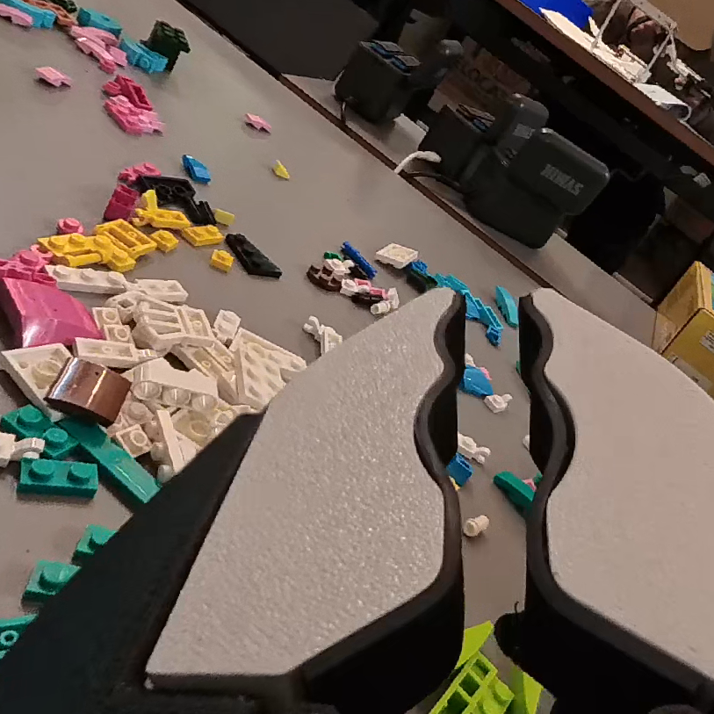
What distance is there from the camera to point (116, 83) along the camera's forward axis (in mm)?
378

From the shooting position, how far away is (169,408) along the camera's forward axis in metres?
0.215

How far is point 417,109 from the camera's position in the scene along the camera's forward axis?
0.841 meters

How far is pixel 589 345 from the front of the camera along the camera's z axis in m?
0.104

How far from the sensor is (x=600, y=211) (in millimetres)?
1708
